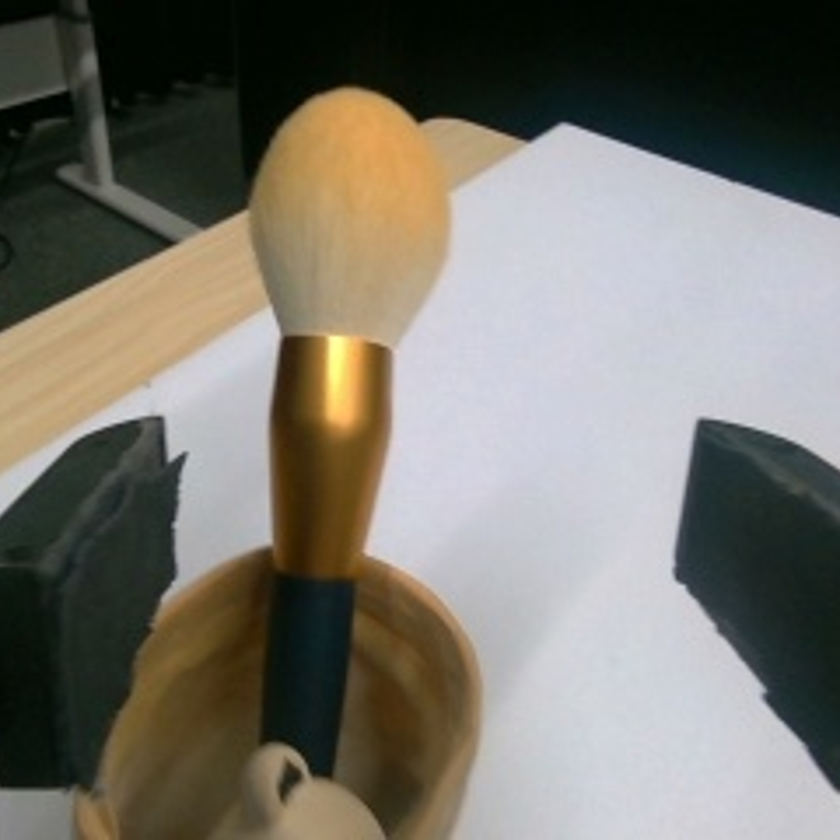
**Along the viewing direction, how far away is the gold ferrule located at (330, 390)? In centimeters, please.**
13.5

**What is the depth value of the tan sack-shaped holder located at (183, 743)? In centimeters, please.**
15.4

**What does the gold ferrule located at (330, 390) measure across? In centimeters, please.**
2.1

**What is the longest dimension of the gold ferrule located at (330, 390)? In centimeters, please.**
4.5

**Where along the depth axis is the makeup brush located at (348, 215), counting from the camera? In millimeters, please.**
129

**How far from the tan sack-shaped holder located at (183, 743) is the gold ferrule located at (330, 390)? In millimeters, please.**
80

